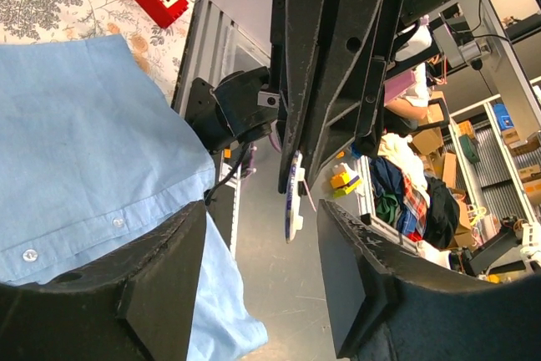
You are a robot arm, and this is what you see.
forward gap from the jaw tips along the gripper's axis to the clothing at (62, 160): 16.2 centimeters
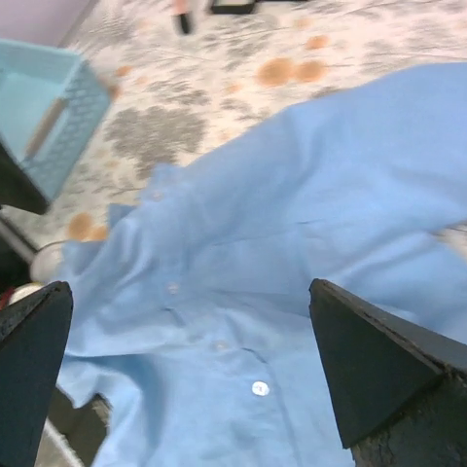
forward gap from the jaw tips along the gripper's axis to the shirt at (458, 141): 21.8 centimeters
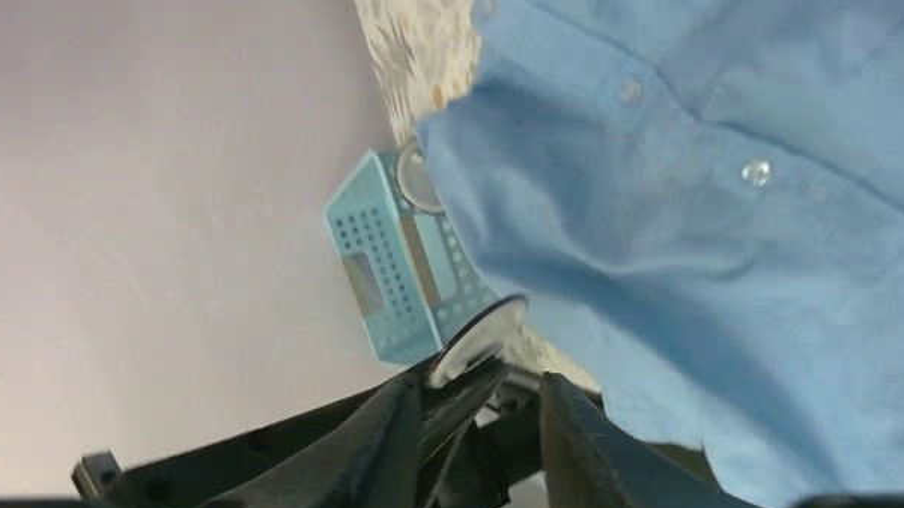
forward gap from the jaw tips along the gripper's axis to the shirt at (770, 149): 13.5 centimeters
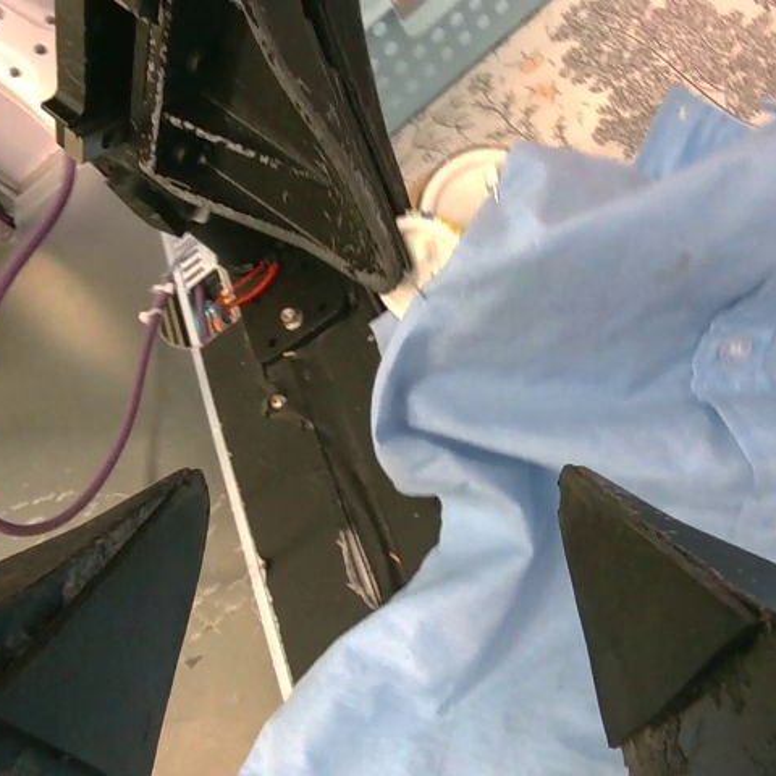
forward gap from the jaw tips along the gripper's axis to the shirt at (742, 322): 9.7 centimeters
